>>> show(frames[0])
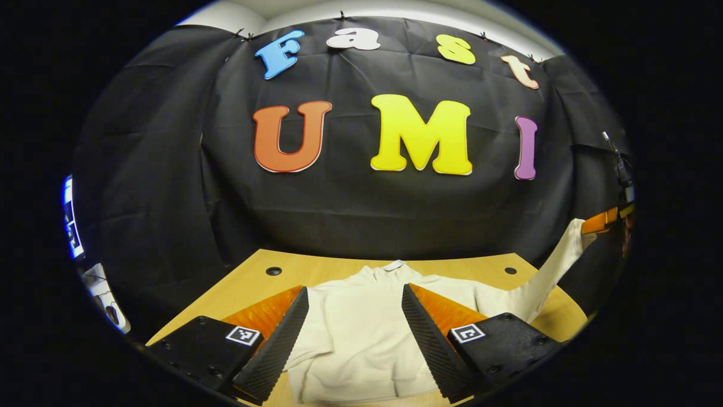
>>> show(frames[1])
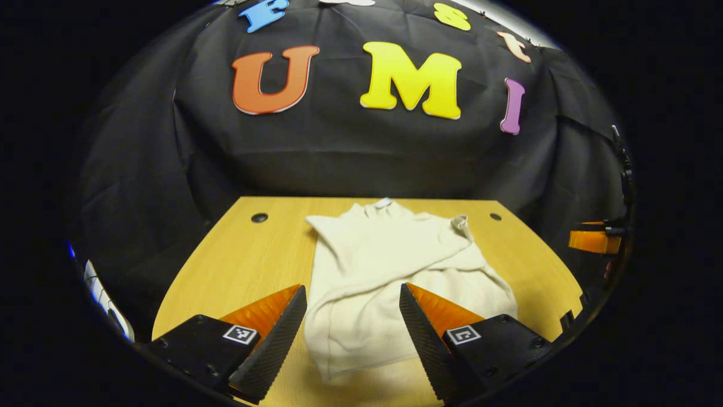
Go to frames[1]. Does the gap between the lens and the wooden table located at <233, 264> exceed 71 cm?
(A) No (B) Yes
(A) No
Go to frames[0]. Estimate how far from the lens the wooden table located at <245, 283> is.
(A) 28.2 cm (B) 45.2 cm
(B) 45.2 cm
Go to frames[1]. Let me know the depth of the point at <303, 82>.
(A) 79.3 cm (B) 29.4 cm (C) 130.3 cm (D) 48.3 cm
(D) 48.3 cm
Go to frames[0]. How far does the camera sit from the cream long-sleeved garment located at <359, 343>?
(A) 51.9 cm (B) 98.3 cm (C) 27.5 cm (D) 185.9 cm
(C) 27.5 cm
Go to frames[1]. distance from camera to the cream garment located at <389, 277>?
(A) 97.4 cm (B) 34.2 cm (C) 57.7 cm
(B) 34.2 cm
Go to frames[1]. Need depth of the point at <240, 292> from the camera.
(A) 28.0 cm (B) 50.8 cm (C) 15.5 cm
(A) 28.0 cm
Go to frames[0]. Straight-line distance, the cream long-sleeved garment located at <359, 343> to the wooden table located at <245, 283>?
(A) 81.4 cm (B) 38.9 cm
(B) 38.9 cm
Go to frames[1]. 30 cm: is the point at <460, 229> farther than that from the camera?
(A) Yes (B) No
(A) Yes
